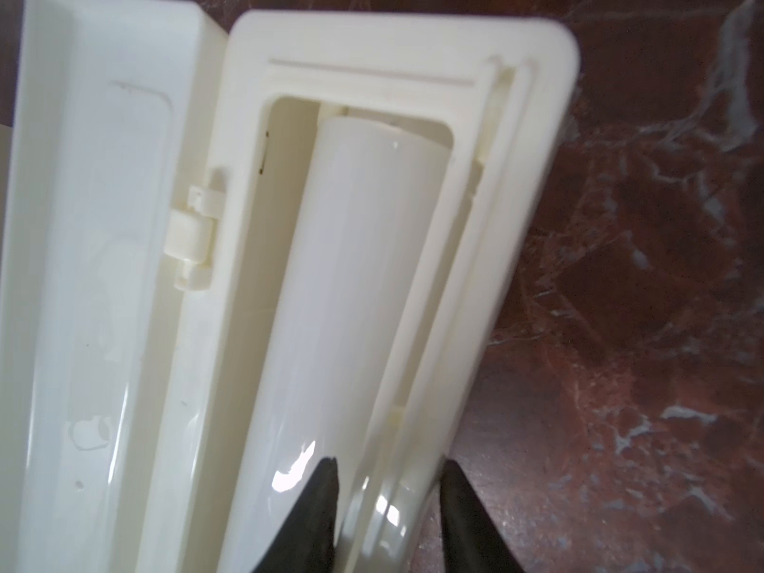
tool tip to the flipped-back lid near 86,248 along axis	43 millimetres
sideways offset of the flipped-back lid near 86,248 from fingertips	left 105 millimetres
Cam-frame gripper up/down to face the flipped-back lid near 86,248	up
